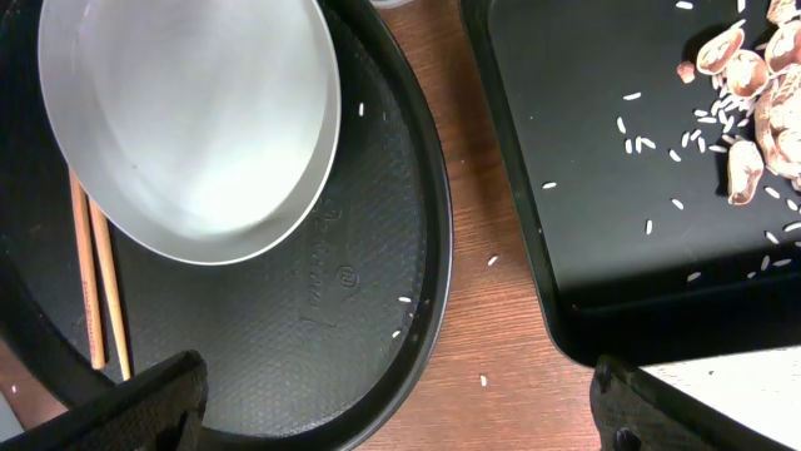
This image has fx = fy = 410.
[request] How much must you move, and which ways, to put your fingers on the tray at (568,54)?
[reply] Right: 0.078 metres, then up: 0.065 metres, then forward: 0.130 metres.
